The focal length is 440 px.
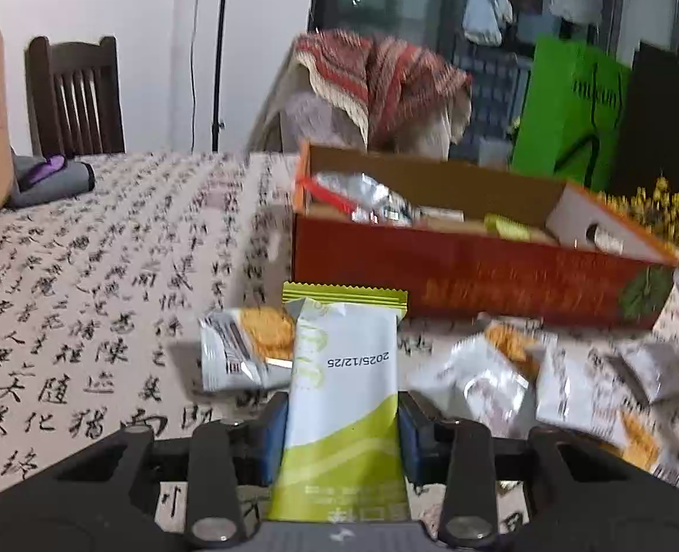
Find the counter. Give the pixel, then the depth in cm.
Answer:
(56,315), 25.6 cm

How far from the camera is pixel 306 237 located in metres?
0.268

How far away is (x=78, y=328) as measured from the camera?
9.79 inches

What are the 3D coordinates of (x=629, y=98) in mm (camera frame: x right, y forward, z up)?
(496, 584, 312)

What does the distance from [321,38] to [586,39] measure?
3076mm

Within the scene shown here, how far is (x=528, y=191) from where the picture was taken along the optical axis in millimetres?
492

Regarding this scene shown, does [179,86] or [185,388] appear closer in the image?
[185,388]

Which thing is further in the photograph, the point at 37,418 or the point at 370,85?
the point at 370,85

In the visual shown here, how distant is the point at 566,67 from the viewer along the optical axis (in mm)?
544

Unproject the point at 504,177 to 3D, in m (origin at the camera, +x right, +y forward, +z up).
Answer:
(0.194, 0.482, 0.118)

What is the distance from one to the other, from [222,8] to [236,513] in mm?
1783

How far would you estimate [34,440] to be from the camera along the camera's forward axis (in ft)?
0.550

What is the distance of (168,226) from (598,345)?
0.403 metres

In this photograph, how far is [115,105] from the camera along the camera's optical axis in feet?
3.254

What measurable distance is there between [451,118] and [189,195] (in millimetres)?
1034

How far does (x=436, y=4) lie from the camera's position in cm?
179.1

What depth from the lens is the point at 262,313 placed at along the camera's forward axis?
0.259 m

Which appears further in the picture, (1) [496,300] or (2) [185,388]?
(1) [496,300]
